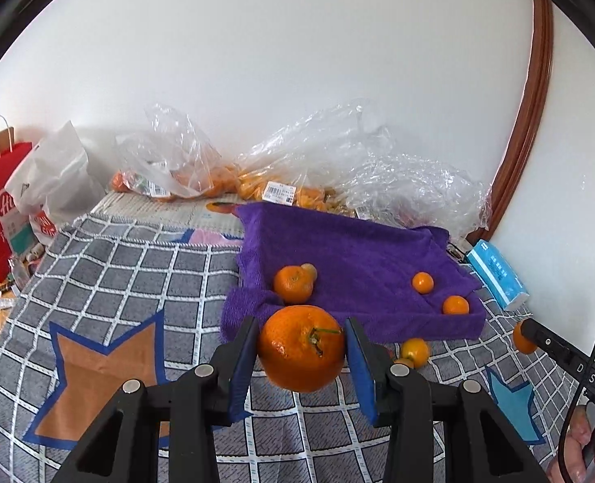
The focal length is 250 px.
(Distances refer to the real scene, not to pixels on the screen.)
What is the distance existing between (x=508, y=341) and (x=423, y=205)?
0.300 metres

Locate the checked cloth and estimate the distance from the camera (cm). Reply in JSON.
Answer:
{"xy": [143, 270], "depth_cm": 24.5}

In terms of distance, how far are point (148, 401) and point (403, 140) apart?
61.0 cm

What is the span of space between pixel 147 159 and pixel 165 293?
18.5 cm

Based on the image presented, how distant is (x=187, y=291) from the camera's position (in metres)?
0.239

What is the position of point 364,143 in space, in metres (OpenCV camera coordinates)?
(0.134, -0.200, 0.466)

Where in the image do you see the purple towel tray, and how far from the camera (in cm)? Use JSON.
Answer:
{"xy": [358, 253], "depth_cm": 38.1}

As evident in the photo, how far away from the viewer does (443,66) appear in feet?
1.332

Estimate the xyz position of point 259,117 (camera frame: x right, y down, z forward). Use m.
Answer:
(-0.077, -0.249, 0.454)

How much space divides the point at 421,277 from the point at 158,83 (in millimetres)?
598

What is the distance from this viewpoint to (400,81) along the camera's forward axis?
0.430m

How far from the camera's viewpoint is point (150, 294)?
222mm

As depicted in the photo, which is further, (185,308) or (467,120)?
(467,120)

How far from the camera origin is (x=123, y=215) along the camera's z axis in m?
0.313

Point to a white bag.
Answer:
[57,176]

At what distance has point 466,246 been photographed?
22.73 inches

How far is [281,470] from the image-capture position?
11.7cm

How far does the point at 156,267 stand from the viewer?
0.833 ft

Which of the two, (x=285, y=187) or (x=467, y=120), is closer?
(x=285, y=187)

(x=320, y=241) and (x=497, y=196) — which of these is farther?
(x=497, y=196)
